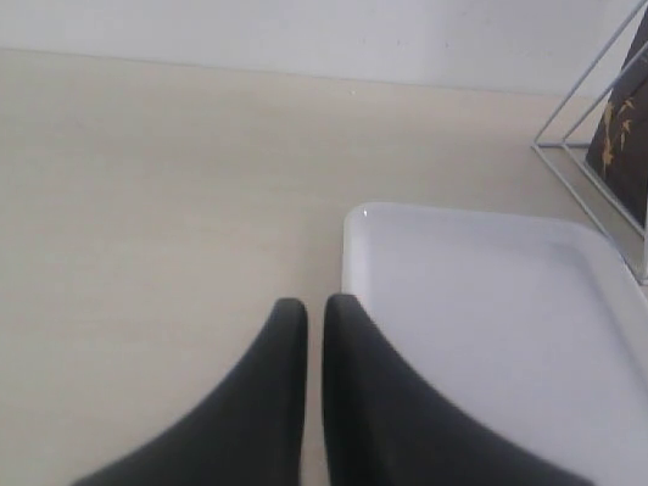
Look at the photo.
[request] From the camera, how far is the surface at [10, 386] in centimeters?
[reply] 32
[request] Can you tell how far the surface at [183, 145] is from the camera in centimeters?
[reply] 53
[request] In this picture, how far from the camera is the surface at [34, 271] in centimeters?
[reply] 39
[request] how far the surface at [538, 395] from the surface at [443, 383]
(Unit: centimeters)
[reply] 5
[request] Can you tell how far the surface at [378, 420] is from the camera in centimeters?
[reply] 7
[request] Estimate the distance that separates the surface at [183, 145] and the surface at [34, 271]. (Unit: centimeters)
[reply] 19
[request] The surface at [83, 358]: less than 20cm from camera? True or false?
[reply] False
